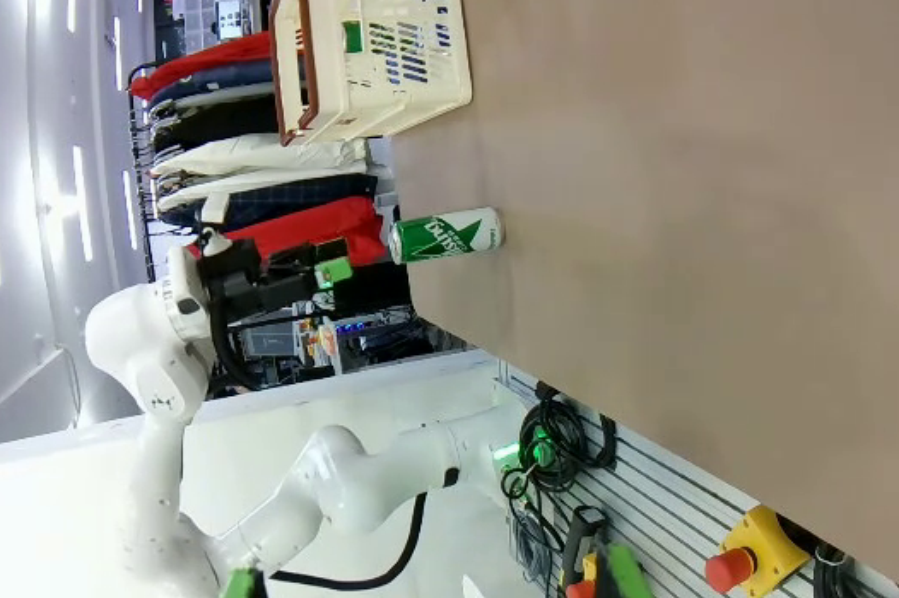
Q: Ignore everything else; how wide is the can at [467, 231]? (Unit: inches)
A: Around 2.0 in across.
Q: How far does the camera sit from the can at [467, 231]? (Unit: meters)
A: Around 0.710 m.
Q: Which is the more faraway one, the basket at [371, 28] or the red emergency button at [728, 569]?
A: the basket
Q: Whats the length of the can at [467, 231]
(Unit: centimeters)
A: Best guess, 13.9 cm.
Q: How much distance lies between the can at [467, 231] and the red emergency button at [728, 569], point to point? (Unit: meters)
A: Roughly 0.469 m.
